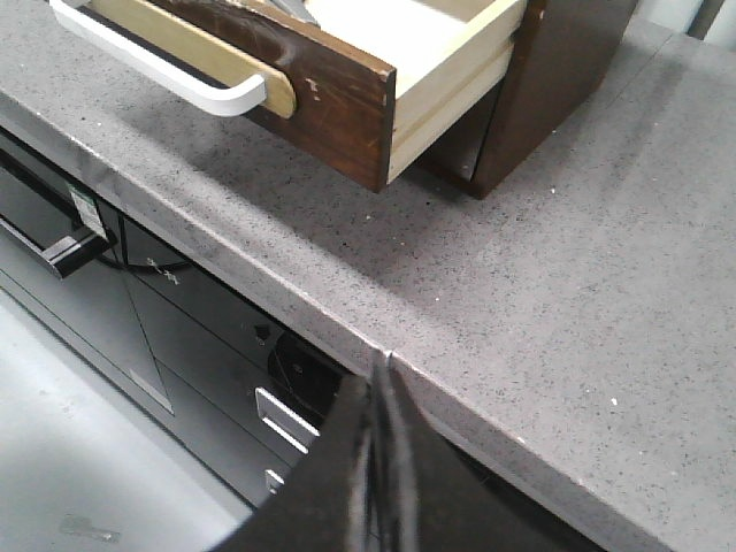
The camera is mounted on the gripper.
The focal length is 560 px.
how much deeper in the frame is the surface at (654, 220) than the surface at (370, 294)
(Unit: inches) ~3.0 in
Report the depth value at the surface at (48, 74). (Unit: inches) ~21.5 in
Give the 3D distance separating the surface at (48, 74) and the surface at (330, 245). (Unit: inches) ~13.4 in
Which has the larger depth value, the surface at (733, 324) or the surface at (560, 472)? the surface at (733, 324)
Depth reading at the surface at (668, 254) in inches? ~18.0 in
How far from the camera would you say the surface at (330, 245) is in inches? ~17.1 in
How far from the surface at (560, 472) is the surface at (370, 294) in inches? ~6.5 in
